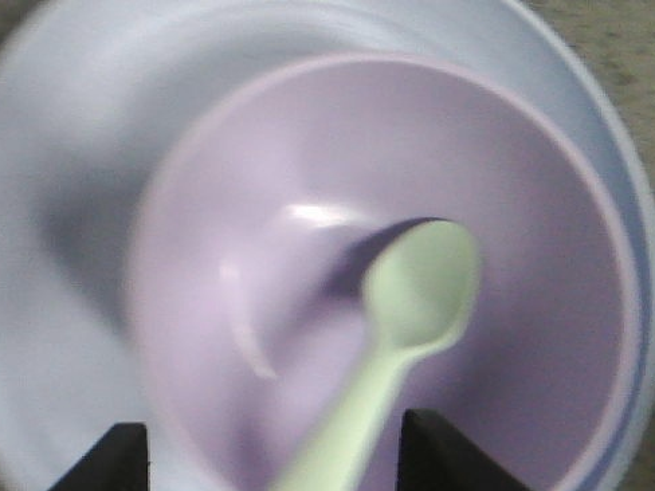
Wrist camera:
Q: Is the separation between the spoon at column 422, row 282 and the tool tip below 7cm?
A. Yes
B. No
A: B. No
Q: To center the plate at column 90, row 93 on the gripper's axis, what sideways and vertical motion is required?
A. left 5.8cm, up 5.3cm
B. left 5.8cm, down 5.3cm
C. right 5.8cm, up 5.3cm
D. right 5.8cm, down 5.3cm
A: A. left 5.8cm, up 5.3cm
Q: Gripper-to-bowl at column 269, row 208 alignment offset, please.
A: left 0.0cm, up 1.5cm
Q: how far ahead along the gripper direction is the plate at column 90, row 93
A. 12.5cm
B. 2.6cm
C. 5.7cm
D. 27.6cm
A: A. 12.5cm
